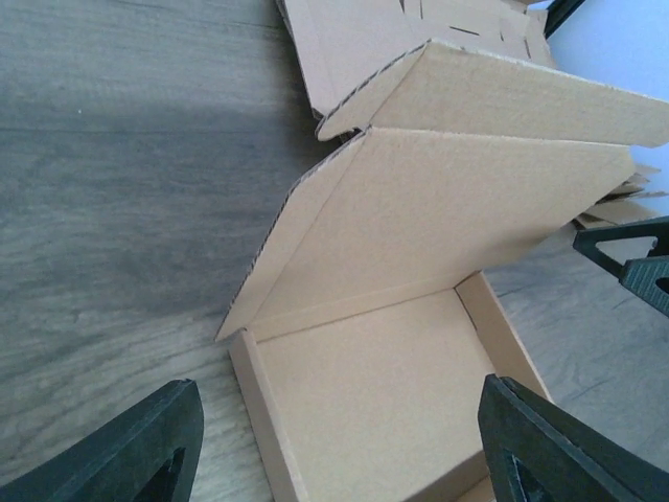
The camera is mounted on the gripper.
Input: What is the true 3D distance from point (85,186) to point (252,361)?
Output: 14.5 centimetres
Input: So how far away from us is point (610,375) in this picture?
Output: 39.1 centimetres
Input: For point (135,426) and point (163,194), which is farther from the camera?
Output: Point (163,194)
